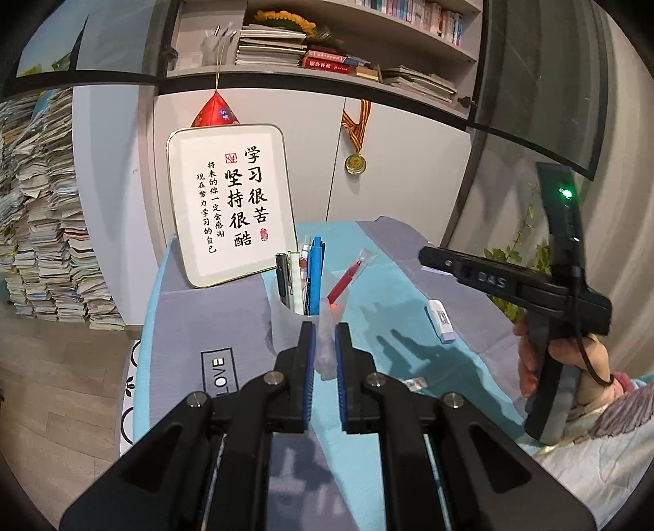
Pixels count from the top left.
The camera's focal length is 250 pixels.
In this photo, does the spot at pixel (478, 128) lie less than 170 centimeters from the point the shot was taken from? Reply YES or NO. YES.
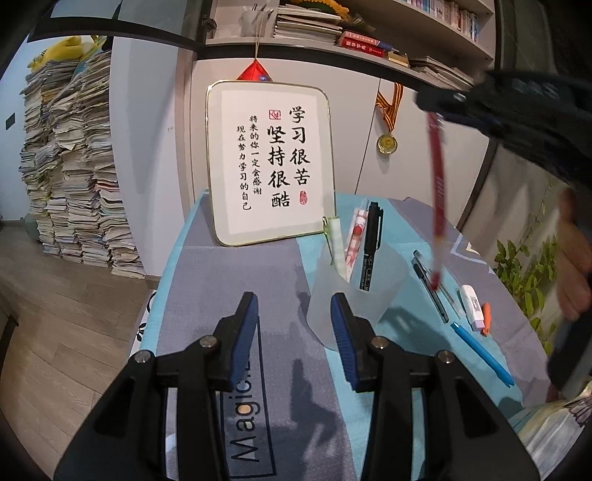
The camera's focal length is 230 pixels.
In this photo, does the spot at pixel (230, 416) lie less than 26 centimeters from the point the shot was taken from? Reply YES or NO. YES.
